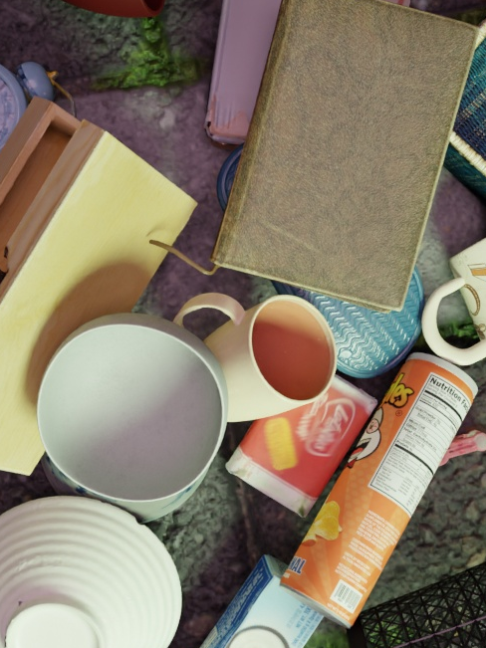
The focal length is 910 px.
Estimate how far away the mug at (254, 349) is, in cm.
69.1
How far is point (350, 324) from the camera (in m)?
0.690
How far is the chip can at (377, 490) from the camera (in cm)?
70.7
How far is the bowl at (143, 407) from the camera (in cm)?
65.4
